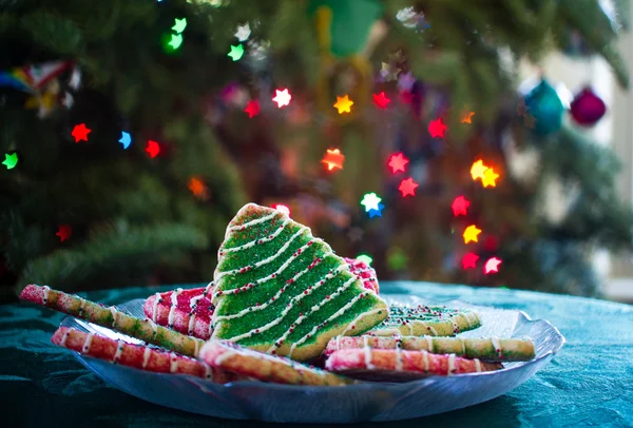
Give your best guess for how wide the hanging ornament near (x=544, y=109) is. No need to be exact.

about 0.05 meters

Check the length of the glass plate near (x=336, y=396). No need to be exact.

about 0.24 meters

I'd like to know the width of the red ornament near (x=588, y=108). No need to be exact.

about 0.05 meters

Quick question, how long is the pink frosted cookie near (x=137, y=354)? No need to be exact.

about 0.10 meters

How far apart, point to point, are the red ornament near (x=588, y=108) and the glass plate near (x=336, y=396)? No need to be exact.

about 0.92 meters

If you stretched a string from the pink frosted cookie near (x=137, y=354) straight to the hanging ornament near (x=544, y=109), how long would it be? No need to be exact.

about 0.88 meters

